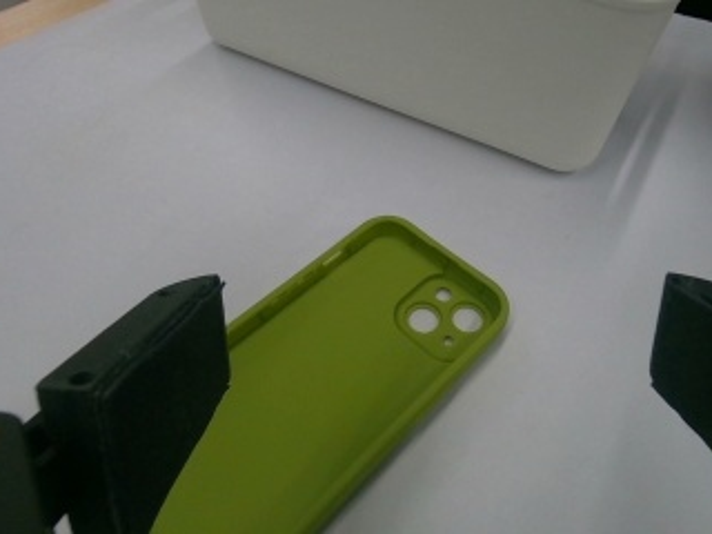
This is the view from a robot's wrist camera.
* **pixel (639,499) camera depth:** 15.3 centimeters.
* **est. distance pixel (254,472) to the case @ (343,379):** 4.4 centimeters.
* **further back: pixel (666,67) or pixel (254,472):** Pixel (666,67).
